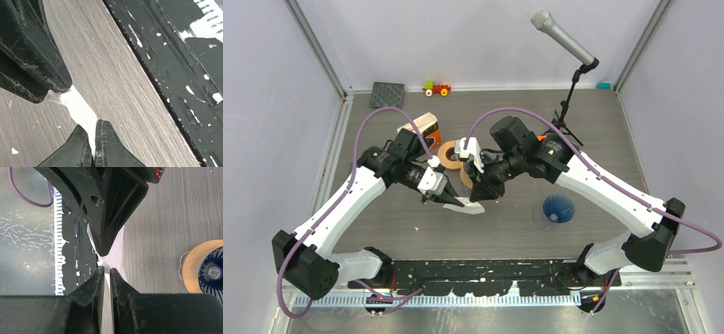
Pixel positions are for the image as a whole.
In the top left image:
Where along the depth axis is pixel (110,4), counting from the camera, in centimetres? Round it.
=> around 47cm
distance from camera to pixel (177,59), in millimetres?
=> around 420mm
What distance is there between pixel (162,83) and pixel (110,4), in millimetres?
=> around 143mm
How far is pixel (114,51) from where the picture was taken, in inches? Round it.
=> around 17in
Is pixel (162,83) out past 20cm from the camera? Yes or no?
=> yes
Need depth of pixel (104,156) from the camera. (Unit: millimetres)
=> around 98mm
